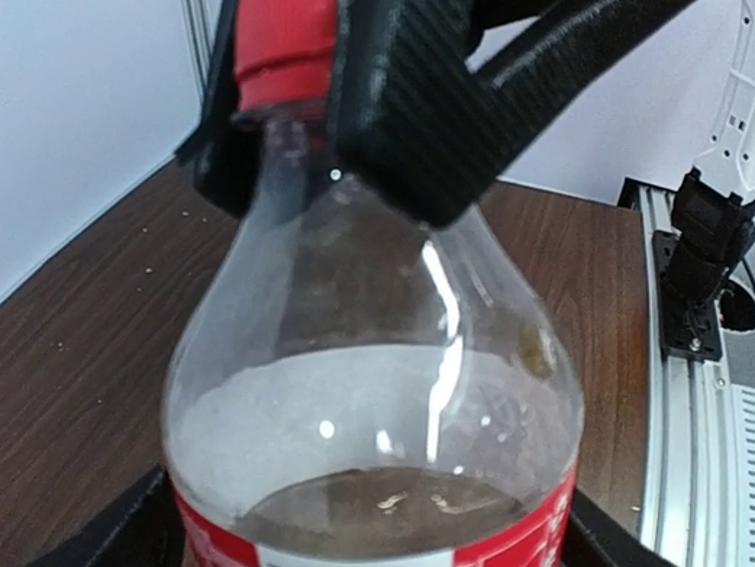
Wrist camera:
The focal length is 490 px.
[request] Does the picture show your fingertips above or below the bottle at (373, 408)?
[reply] below
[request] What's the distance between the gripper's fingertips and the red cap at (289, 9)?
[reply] 9.0 cm
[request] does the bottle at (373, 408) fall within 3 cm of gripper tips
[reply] no
